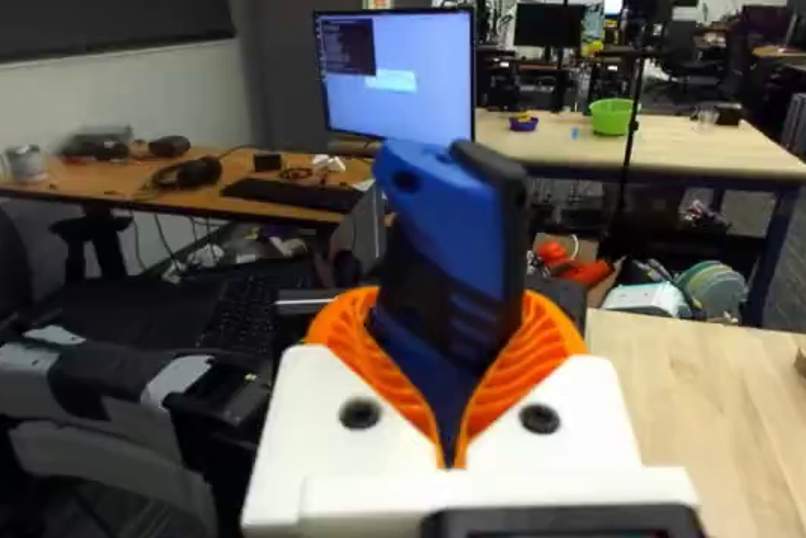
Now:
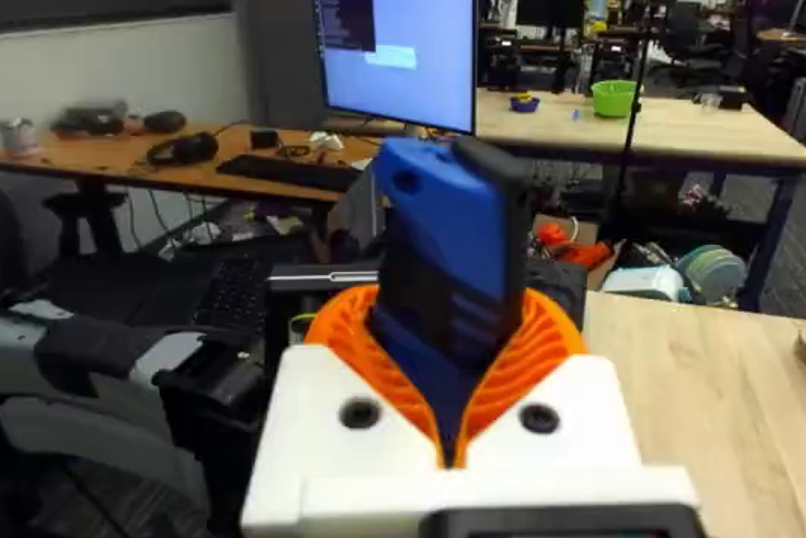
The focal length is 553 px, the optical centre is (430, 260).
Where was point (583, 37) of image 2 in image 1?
[580, 56]
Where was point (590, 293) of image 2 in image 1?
[591, 311]
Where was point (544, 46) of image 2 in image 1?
[542, 65]
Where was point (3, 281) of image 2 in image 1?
[9, 306]
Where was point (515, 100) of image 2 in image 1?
[514, 120]
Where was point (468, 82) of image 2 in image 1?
[467, 102]
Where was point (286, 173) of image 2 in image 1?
[288, 195]
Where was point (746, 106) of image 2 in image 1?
[743, 122]
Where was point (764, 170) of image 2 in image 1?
[763, 184]
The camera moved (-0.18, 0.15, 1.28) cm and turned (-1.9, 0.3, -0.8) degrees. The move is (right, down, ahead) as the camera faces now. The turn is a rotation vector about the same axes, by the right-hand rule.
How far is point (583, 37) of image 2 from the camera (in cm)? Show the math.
Match in image 1: (580, 56)
Lens distortion: small
Without the rotation = (580, 56) rotated by (1.9, -0.3, 0.8) degrees = (582, 37)
Shift in x = 582 - 583 = -1 px, too small to triangulate
Estimated depth: about 446.8 cm
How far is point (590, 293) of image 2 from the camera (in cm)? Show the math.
Match in image 1: (591, 311)
Lens distortion: small
Without the rotation = (591, 311) rotated by (1.9, -0.3, 0.8) degrees = (587, 295)
Shift in x = 587 - 590 = -3 px, too small to triangulate
Estimated depth: about 86.3 cm
